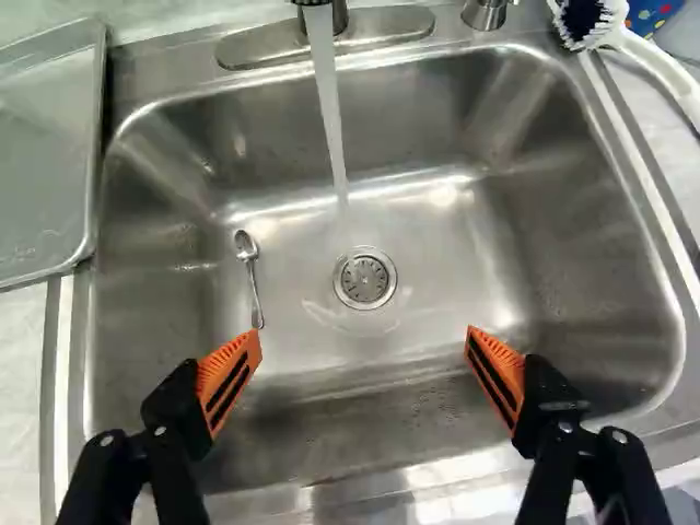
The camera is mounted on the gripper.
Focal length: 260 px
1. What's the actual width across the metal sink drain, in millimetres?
111 mm.
